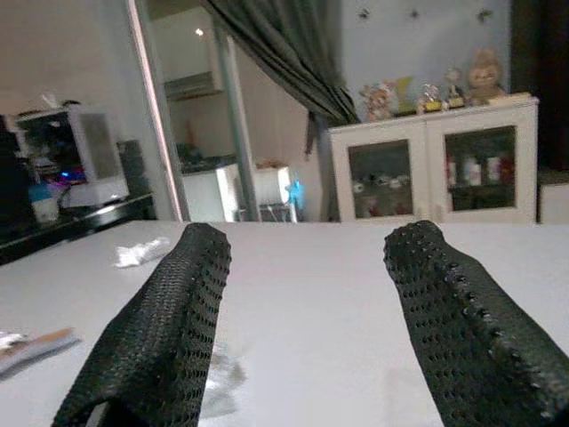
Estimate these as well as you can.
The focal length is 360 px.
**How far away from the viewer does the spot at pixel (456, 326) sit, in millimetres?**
About 68 millimetres.

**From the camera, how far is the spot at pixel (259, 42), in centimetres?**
About 133.6 centimetres.

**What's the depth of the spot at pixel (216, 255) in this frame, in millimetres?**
About 90 millimetres.

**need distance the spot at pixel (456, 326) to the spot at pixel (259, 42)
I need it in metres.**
About 1.429 metres.

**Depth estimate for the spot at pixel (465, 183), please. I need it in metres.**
About 1.090 metres.

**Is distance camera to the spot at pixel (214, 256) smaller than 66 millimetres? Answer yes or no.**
No.

